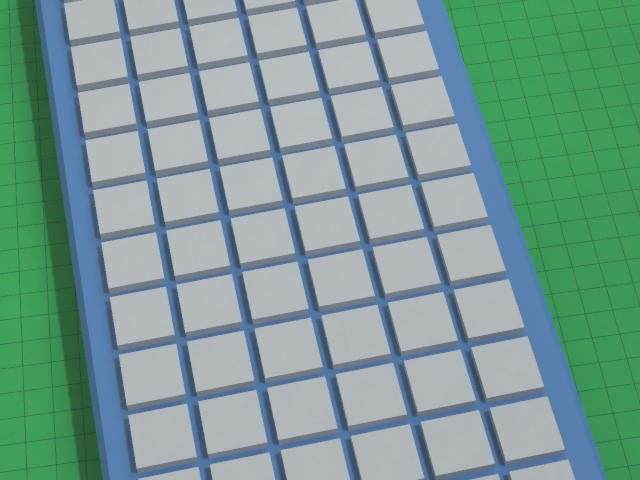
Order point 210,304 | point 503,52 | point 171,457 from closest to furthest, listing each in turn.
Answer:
point 171,457 → point 210,304 → point 503,52

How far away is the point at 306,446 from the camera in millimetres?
400

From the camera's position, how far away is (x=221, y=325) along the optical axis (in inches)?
16.57

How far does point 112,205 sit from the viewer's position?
444 millimetres

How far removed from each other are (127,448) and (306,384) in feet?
0.167

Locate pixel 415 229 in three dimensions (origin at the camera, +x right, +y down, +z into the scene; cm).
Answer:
(2.8, -0.3, 43.7)

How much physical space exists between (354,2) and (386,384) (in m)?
0.139

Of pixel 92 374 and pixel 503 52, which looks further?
pixel 503 52

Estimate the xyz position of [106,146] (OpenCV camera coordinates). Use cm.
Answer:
(-6.4, -2.8, 45.6)

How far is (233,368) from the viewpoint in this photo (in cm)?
41.3

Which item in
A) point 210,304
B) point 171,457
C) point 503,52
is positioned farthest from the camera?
point 503,52

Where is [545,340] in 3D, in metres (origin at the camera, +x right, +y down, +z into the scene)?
(0.062, 0.028, 0.419)

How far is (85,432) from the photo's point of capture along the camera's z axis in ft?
1.386

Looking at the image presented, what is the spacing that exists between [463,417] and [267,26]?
150mm

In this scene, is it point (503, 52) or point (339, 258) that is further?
point (503, 52)

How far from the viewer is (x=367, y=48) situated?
0.475 metres

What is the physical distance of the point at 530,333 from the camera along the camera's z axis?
42.0cm

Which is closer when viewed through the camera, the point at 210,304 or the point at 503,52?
the point at 210,304

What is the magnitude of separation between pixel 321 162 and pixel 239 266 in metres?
0.042

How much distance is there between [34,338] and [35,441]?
33mm

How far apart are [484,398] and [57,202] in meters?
0.148

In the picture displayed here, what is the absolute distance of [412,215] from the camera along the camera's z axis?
44.0 centimetres

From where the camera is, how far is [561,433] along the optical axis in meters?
0.403
